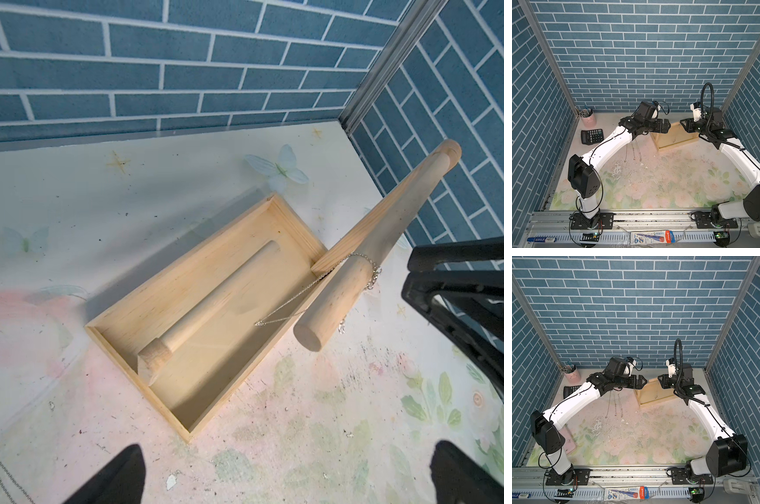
depth reading for the jewelry display stand near (x=224, y=371) (mm): 358
the jewelry display stand near (x=224, y=371) lateral position vs fingertips (mm; positive means right): -78
